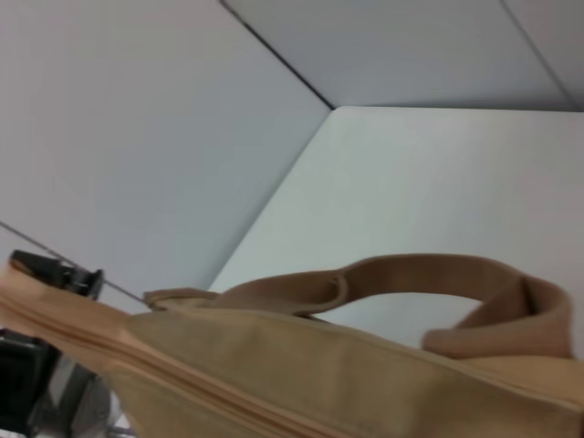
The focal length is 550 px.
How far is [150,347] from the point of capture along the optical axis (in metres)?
0.20

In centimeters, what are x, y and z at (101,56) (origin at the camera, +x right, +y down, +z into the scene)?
(-24.6, -20.6, 69.9)

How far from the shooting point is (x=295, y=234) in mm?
721

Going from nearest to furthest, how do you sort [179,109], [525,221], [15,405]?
[15,405], [525,221], [179,109]

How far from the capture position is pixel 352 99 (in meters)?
0.78

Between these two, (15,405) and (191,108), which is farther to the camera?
(191,108)

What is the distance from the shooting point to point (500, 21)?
1.535 ft

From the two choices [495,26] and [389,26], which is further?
[389,26]

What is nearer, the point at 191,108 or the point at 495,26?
the point at 495,26

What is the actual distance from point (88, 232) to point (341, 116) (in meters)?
0.39

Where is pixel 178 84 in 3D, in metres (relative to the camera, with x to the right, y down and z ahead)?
(-0.162, -0.183, 0.748)

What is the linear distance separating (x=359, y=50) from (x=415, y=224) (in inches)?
8.99

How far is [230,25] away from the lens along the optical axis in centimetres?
75.8

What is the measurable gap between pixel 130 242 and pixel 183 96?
0.707 feet

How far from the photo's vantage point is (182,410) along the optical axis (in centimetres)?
19.8

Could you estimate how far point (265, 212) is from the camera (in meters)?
0.81

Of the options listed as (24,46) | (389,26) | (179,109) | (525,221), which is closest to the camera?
(525,221)

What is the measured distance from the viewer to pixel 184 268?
81.9cm

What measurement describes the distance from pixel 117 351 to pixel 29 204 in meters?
0.57

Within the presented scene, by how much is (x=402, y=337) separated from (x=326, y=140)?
391 millimetres

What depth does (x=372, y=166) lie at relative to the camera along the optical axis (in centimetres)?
67.9

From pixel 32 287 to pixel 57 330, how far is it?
0.059ft

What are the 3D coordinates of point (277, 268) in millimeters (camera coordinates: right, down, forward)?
(-26, 62, 704)
